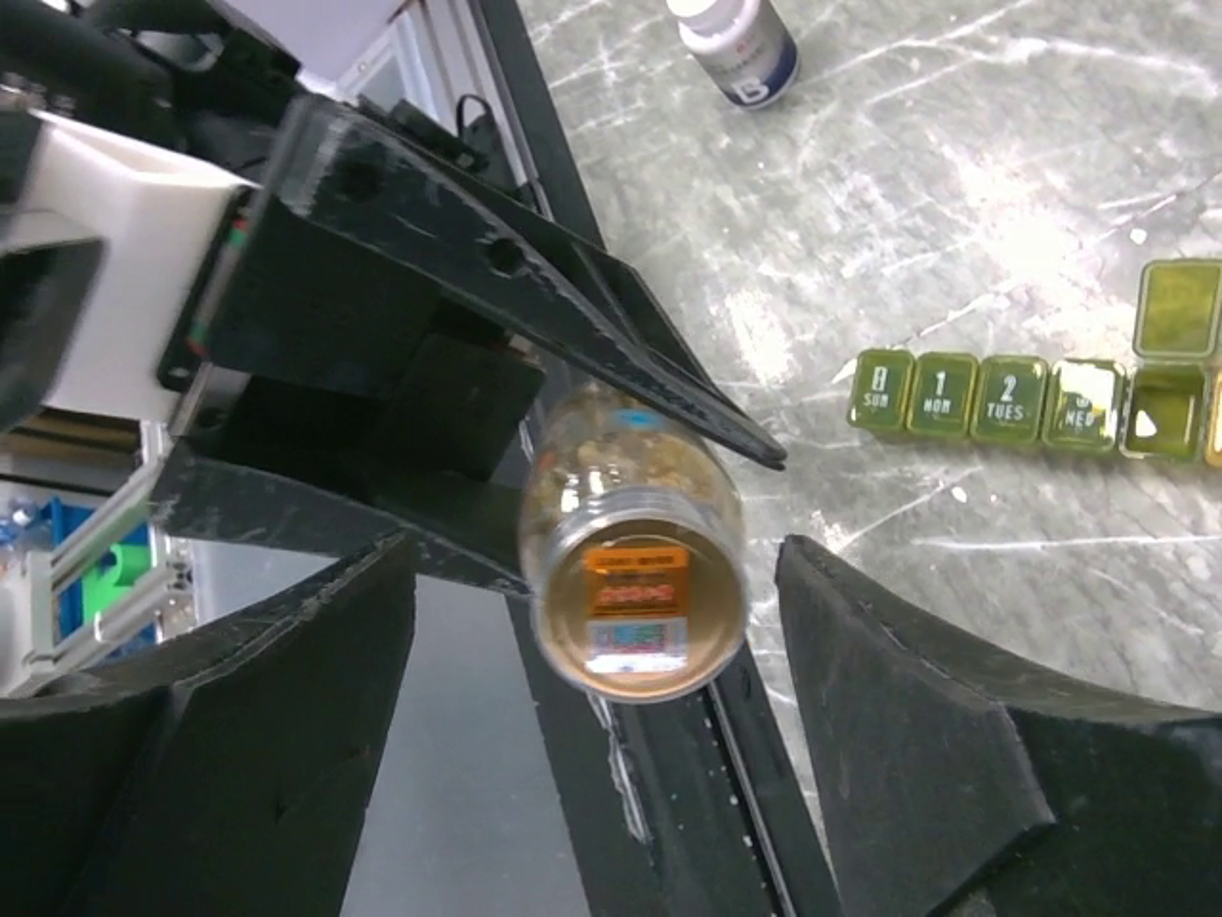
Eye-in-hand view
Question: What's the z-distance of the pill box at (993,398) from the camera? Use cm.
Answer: about 34.3 cm

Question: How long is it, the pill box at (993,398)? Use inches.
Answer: about 1.6 in

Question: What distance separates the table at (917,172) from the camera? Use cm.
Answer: about 40.8 cm

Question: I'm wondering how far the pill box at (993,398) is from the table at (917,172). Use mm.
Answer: about 144 mm

